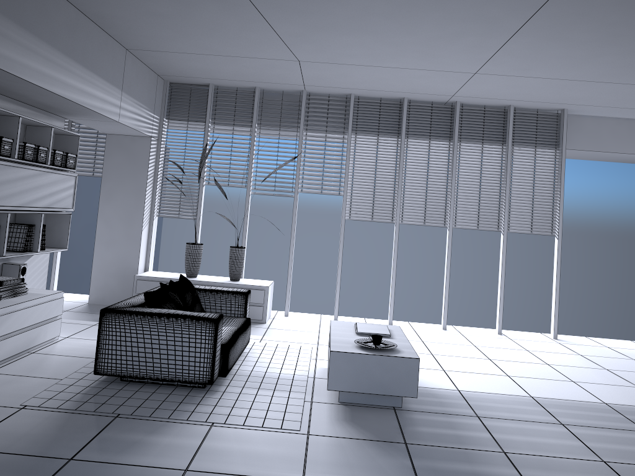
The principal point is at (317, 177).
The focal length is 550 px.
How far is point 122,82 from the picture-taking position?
20.0ft

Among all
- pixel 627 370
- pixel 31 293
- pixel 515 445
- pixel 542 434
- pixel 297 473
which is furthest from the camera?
pixel 627 370

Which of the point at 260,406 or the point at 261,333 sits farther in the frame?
the point at 261,333

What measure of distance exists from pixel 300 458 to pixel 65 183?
3.88 metres

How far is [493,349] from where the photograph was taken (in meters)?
6.21

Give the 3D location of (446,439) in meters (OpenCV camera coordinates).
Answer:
(0.82, 1.67, 3.49)

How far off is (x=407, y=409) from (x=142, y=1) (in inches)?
154

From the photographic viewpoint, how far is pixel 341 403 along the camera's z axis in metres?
4.01

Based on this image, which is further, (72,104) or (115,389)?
(72,104)

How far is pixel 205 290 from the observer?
541cm

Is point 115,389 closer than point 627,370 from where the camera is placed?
Yes

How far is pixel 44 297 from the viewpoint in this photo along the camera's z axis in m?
4.87

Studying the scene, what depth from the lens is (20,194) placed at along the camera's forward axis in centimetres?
482

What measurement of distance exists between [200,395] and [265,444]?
91 cm

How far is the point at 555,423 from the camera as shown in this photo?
13.0 feet

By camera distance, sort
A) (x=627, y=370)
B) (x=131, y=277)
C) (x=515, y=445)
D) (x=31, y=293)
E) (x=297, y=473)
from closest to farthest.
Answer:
(x=297, y=473), (x=515, y=445), (x=31, y=293), (x=627, y=370), (x=131, y=277)

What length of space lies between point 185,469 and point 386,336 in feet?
7.10

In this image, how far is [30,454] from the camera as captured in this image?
2843 mm

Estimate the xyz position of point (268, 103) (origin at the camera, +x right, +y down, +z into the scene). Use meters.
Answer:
(-0.68, -1.03, 7.59)

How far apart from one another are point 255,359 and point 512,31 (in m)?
3.69

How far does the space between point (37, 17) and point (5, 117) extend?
994mm

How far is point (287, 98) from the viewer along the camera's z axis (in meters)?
7.80

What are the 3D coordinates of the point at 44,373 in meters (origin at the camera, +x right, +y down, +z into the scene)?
(-2.07, 1.49, 4.16)
